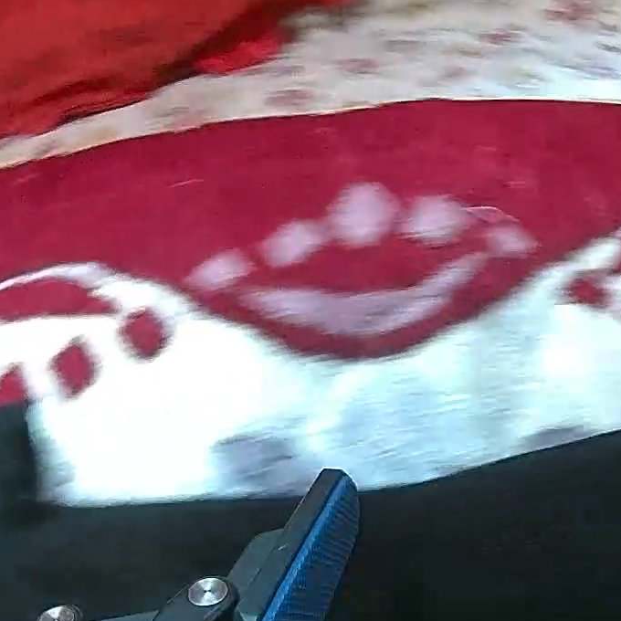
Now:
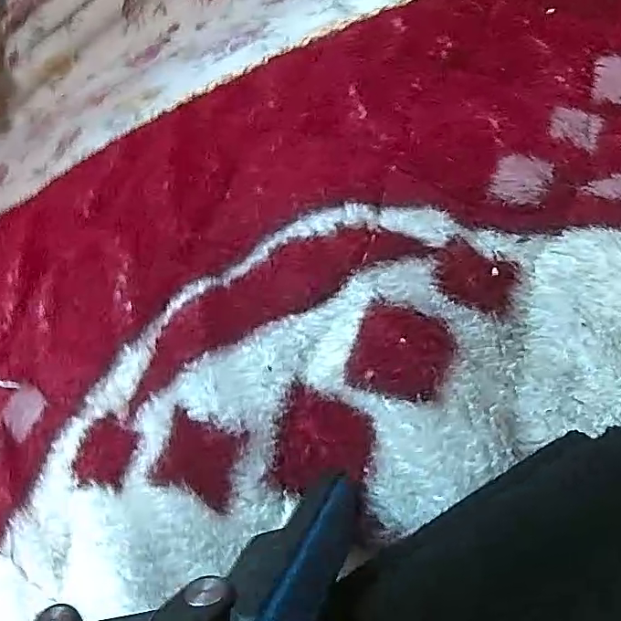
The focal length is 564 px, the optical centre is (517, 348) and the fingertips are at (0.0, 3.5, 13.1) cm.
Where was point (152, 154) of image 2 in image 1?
[596, 127]
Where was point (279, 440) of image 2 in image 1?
out of view
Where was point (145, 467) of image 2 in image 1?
out of view
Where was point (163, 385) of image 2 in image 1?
out of view
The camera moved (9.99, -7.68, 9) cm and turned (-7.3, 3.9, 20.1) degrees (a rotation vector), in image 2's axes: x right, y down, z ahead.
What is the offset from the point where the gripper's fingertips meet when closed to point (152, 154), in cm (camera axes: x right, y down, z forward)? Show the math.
Match in image 1: (596, 127)
Lens distortion: too large to triangulate
Estimated depth: about 15.3 cm
Right of the camera: about -12.3 cm
Down from the camera: about -6.5 cm
From the fingertips = (right, down, depth) - fingertips = (-12.3, -6.5, 15.3) - (0.0, 3.5, 13.1) = (-12.3, -10.0, 2.2) cm
Between the fingers? no
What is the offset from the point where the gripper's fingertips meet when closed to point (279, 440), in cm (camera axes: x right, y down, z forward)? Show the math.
Match in image 1: out of view, so can't triangulate
Estimated depth: about 11.9 cm
Right of the camera: about -5.4 cm
Down from the camera: about 2.1 cm
From the fingertips = (right, down, depth) - fingertips = (-5.4, 2.1, 11.9) - (0.0, 3.5, 13.1) = (-5.4, -1.4, -1.2) cm
Between the fingers? no
